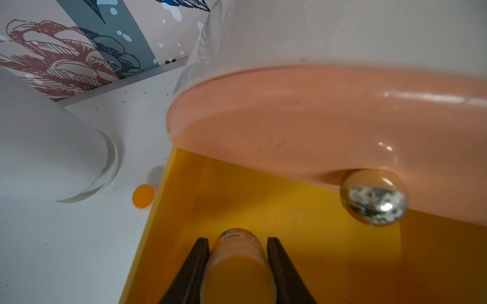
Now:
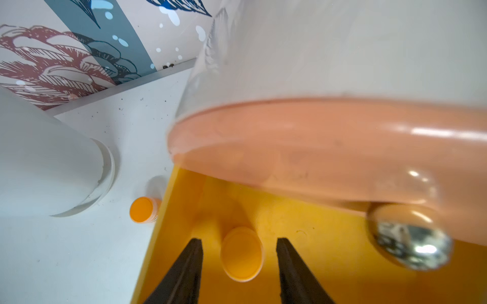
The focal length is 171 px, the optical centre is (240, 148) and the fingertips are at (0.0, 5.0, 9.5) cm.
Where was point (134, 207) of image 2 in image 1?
[137, 194]
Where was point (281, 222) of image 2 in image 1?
[274, 206]
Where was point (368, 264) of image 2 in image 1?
[357, 245]
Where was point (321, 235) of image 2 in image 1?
[312, 218]
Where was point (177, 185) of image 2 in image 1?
[174, 167]
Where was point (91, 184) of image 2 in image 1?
[95, 172]
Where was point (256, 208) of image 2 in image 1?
[252, 193]
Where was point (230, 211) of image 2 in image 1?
[227, 195]
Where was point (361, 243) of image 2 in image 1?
[351, 225]
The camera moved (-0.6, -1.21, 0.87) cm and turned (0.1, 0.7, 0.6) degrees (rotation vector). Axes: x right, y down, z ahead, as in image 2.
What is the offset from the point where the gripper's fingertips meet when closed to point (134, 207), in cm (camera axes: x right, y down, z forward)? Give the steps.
In image 1: (137, 194)
Lens distortion: small
With the camera's turn undone = (137, 194) rotated by (-0.1, -0.7, -0.6) degrees = (135, 196)
Disparity in y = 196 - 207 = -11 px
Pixels from centre = 196 - 148 = 48 px
Depth = (focal length · move down - pixels from centre · move ahead) / disparity = (171 · (-1.21) - 48 · 0.87) / (-11) = (-206.91 - 41.76) / (-11) = -248.67 / (-11) = 22.6 cm
Right of the camera ≈ -14.0 cm
Down from the camera ≈ 7.4 cm
Offset = (right, down, depth) - fingertips = (-14.0, 7.4, 22.6) - (0.0, 5.0, 9.5) = (-14.0, 2.4, 13.1) cm
Between the fingers? no
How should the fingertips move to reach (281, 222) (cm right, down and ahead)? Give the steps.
In image 1: (274, 206)
Lens distortion: small, but non-square pixels can throw off triangulation
Depth ≈ 16.6 cm
Right of the camera ≈ 4.0 cm
Down from the camera ≈ 6.7 cm
Offset = (right, down, depth) - fingertips = (4.0, 6.7, 16.6) - (0.0, 5.0, 9.5) = (4.0, 1.7, 7.1) cm
Between the fingers? no
